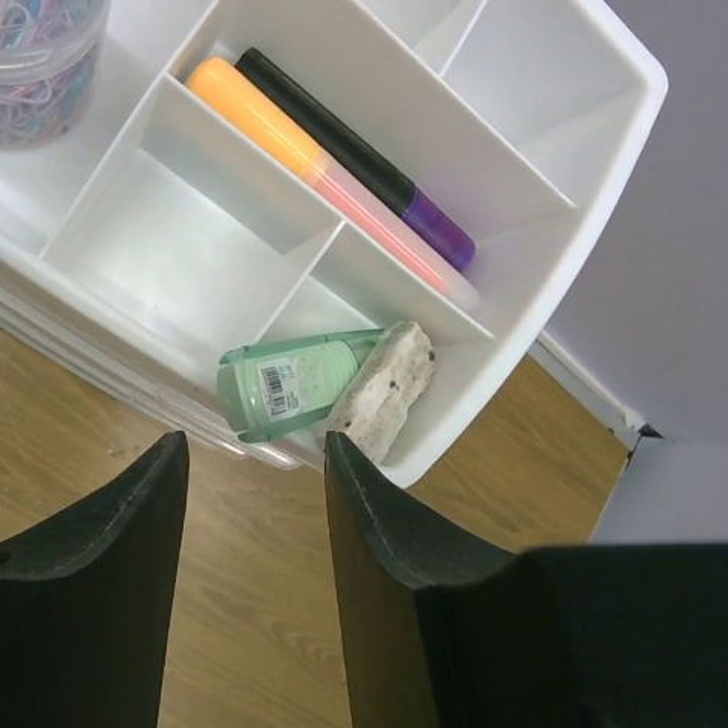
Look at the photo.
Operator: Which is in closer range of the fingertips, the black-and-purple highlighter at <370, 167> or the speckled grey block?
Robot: The speckled grey block.
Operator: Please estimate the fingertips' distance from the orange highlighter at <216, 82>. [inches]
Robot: 3.9 in.
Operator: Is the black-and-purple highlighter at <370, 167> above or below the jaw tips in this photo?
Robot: Above.
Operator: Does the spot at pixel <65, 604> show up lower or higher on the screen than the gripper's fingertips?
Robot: Lower.
